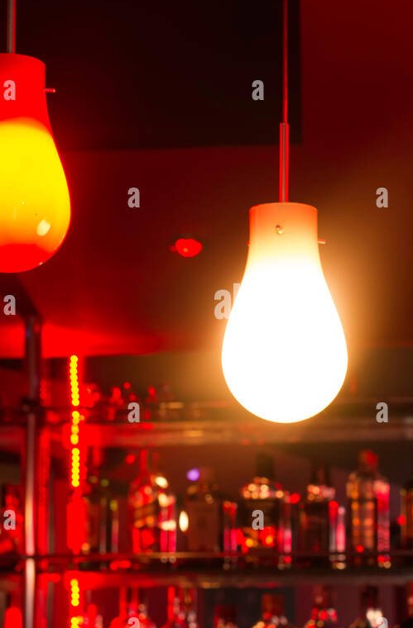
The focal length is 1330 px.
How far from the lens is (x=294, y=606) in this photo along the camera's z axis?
3.33 meters

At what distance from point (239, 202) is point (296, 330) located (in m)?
1.42

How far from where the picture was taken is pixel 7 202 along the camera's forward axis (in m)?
1.50

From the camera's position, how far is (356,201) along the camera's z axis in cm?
289

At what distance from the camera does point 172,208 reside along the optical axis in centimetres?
293

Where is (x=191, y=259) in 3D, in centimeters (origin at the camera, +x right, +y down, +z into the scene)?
(-4, -13, 320)

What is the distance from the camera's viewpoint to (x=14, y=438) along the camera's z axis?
3.49m

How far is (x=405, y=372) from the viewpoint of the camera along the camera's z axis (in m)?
3.43

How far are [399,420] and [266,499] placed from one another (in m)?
0.39

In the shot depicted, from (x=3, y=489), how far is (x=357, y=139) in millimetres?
1490

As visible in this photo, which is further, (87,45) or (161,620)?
(161,620)

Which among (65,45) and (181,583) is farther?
(181,583)

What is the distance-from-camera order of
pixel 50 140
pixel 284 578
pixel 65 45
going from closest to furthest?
pixel 50 140
pixel 65 45
pixel 284 578

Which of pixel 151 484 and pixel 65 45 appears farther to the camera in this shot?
pixel 151 484

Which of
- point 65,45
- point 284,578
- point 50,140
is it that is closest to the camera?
point 50,140

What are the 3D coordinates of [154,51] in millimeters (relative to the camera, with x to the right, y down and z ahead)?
(-95, -483, 2457)

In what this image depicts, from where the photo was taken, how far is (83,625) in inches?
132

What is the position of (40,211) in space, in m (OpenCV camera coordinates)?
(-0.19, -0.12, 1.51)

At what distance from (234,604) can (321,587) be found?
0.24 metres

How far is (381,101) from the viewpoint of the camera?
7.92ft

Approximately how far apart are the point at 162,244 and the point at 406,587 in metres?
1.04

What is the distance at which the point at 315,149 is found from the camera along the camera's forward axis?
2.60 metres

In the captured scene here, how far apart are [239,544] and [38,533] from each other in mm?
500
